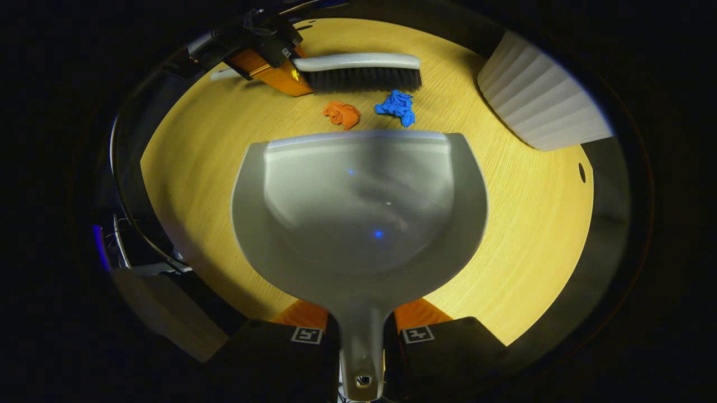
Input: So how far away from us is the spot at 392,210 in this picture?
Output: 161 millimetres
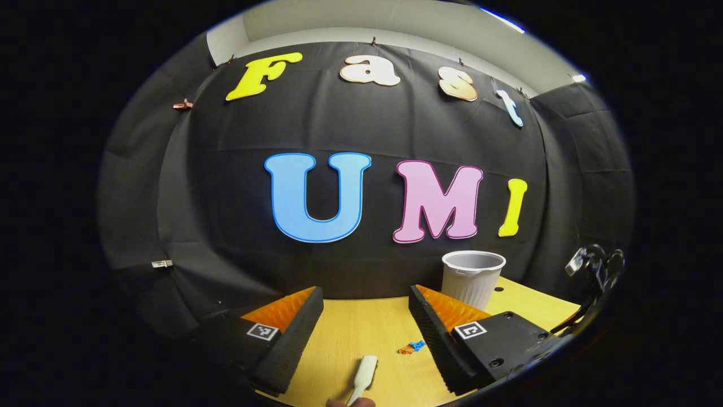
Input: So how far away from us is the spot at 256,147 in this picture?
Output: 488 millimetres
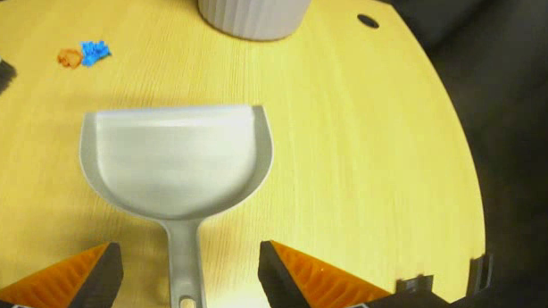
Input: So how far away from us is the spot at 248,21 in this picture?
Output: 374 millimetres
